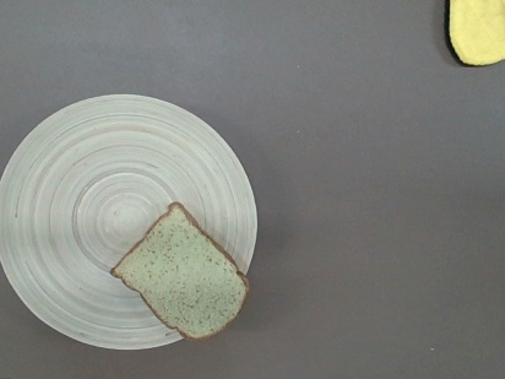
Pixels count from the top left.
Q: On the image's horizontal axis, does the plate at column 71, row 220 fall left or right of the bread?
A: left
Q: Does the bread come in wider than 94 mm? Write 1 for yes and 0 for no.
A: 1
